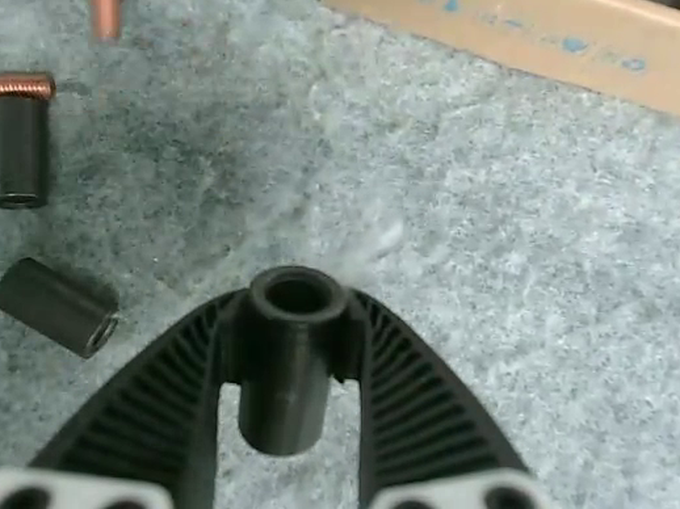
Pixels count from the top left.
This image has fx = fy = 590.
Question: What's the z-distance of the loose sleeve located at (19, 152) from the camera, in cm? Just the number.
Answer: 19.2

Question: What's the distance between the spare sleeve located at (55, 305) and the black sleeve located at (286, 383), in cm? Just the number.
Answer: 10.0

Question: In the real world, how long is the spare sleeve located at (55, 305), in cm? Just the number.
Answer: 3.7

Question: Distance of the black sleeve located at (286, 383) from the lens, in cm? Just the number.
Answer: 11.6

